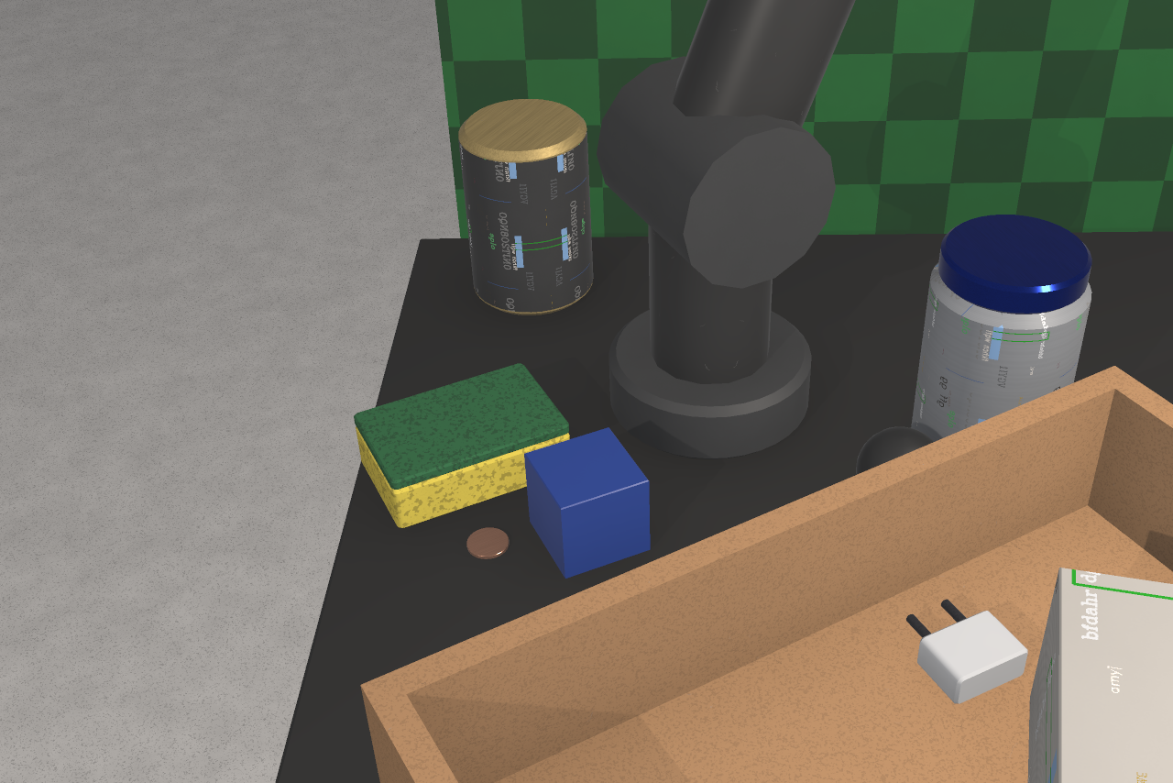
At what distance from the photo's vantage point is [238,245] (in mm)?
2653

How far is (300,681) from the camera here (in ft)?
5.871

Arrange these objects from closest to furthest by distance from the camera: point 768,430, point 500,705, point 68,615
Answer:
point 500,705 < point 768,430 < point 68,615

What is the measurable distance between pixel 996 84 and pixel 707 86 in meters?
0.503

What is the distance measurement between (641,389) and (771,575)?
165 millimetres

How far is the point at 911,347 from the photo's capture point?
0.809 metres

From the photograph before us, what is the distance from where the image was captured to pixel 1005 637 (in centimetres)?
60.5

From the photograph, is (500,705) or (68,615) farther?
(68,615)

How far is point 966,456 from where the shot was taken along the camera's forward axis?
2.032 ft

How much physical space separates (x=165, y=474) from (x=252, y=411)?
18.2 centimetres

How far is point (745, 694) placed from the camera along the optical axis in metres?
0.607

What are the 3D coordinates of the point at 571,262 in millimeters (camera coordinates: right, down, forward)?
(-9, -76, 834)

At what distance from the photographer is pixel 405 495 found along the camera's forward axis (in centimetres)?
69.0

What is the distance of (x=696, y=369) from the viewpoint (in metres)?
0.727

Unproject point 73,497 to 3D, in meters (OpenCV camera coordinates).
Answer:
(-0.760, 0.157, 2.092)

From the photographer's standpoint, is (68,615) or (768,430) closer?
(768,430)

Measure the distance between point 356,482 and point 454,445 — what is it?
6.5 cm
